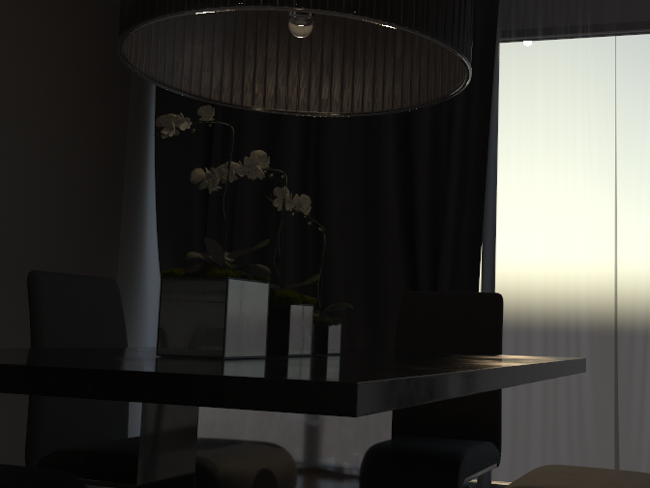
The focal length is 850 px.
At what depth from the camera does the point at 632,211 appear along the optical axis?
13.9 ft

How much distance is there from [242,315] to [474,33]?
3266 mm

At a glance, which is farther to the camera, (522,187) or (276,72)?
(522,187)

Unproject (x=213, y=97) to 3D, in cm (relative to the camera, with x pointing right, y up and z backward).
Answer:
(-29, 39, -229)

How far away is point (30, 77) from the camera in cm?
418

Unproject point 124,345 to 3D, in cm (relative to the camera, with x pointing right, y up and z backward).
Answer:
(-63, -32, -278)

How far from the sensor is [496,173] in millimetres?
4542

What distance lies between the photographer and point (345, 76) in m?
2.03

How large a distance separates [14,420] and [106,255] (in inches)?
39.7

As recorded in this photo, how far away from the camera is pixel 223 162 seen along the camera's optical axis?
491 cm

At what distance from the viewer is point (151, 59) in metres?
1.99

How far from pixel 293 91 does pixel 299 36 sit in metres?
0.42

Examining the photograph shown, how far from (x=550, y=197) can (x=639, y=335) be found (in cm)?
85

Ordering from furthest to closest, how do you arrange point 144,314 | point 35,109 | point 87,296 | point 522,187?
point 144,314 > point 522,187 > point 35,109 > point 87,296

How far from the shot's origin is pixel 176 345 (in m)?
1.63

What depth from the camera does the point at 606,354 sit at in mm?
4212

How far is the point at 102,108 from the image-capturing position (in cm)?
467

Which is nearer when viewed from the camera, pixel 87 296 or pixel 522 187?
pixel 87 296

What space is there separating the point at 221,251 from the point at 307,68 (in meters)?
0.55

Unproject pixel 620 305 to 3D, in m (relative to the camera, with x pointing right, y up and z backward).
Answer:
(1.50, -0.31, -4.21)

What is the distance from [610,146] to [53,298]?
2.94 meters

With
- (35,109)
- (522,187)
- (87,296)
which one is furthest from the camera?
(522,187)

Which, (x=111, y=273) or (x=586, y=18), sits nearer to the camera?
(x=586, y=18)
